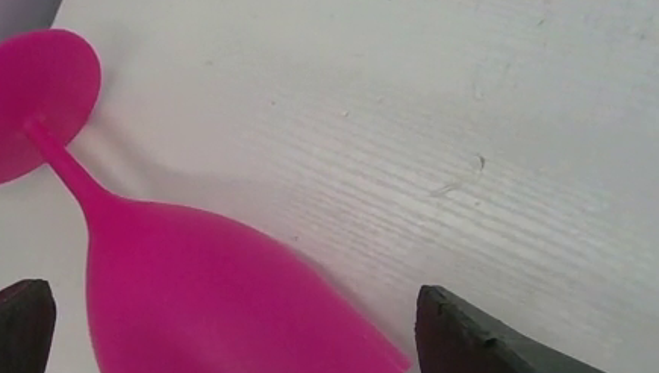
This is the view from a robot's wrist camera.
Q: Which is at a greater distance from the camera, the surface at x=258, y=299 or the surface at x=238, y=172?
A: It would be the surface at x=238, y=172.
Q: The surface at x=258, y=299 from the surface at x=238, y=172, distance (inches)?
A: Roughly 3.3 in in a straight line.
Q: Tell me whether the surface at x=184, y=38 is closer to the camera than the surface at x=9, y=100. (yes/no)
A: No.
